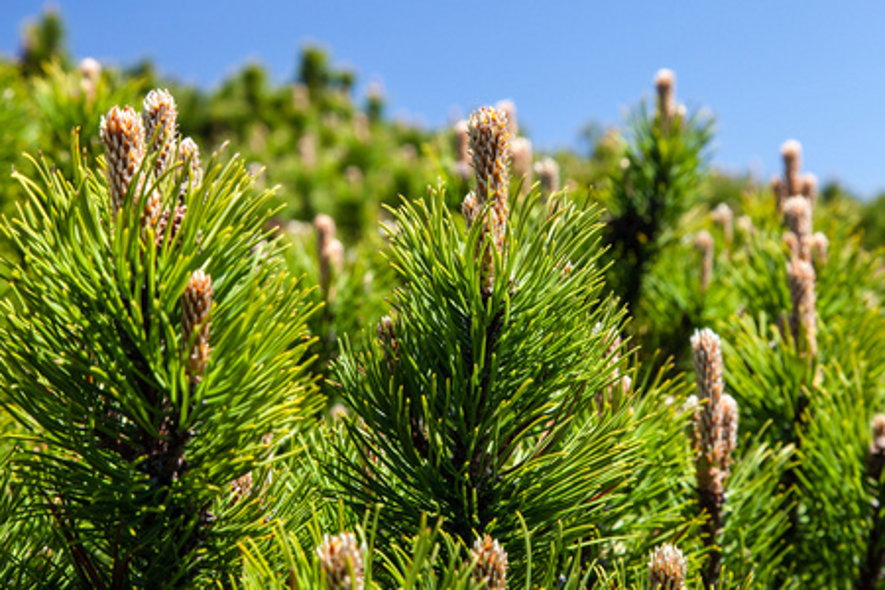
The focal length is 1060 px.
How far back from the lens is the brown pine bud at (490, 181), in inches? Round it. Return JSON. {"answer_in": 12}
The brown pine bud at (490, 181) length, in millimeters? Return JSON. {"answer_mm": 53}
